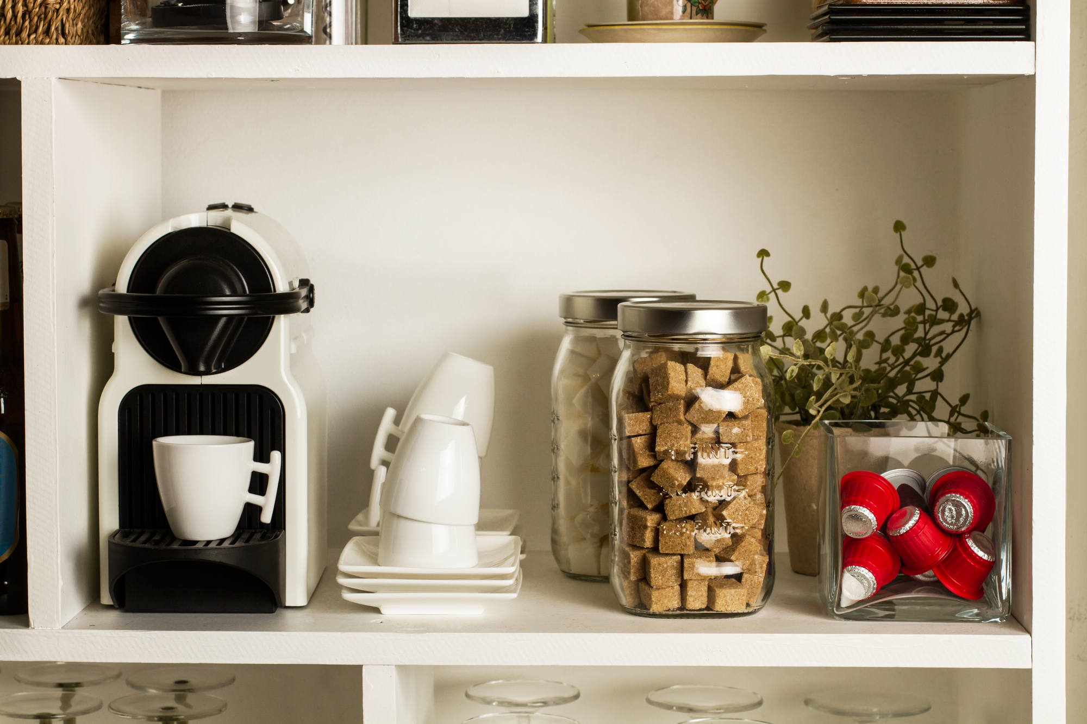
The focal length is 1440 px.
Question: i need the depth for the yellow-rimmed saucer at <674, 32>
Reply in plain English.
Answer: It's roughly 84.5cm from the lens.

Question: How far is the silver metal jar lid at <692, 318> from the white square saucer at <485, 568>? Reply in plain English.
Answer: roughly 19.1cm

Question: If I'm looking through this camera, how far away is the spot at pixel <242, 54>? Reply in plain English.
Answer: It's 80.8cm away.

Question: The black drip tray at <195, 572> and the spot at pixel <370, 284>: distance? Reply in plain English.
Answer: Straight line: 24.7cm.

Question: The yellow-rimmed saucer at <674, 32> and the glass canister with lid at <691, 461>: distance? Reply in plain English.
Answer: approx 25.2cm

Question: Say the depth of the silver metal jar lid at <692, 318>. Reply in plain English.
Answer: The silver metal jar lid at <692, 318> sits about 79.5cm away.

